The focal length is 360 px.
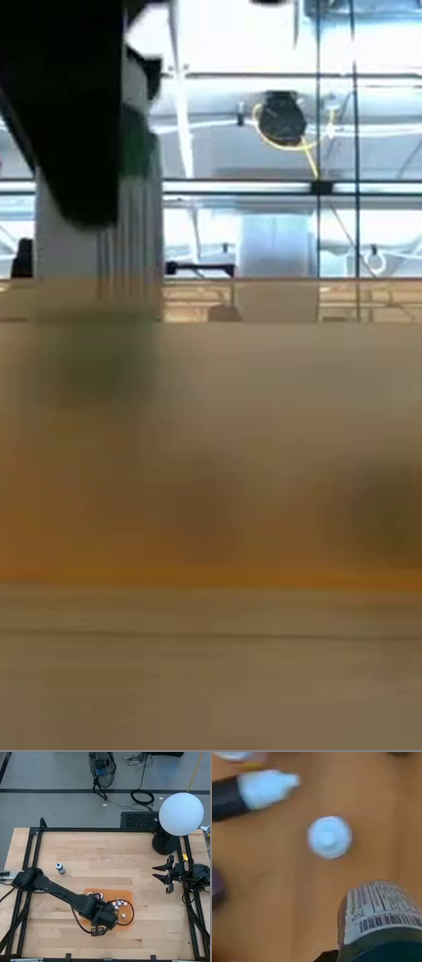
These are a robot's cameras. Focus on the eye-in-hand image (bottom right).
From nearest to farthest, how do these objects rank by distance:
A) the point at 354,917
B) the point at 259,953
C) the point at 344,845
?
the point at 354,917
the point at 344,845
the point at 259,953

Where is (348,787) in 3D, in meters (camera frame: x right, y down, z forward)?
(0.017, -0.035, 0.187)

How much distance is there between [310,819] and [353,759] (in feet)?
0.12

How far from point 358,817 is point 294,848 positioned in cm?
3.8

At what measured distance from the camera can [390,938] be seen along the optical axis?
77 millimetres

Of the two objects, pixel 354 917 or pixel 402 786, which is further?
pixel 402 786

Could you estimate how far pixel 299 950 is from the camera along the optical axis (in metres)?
0.20

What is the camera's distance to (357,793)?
187mm

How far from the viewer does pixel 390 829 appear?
18.6cm

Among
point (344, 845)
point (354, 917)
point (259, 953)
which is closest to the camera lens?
point (354, 917)

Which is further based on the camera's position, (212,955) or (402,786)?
(212,955)

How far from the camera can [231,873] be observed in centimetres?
20.0

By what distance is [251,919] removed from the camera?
20.2 cm

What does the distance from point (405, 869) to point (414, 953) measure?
118 mm

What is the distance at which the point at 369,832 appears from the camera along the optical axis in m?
0.19

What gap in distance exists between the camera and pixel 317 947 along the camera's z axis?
0.652ft

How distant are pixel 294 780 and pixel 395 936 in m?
0.12

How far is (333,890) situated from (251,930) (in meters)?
0.05

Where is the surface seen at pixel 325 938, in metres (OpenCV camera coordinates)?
(0.005, 0.046, 0.197)

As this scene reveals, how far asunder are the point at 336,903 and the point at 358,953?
0.12 meters

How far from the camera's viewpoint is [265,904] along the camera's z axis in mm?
200

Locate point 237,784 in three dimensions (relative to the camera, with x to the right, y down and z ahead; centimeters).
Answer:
(-3.6, -3.3, 17.6)

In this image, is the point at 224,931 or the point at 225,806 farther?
the point at 224,931
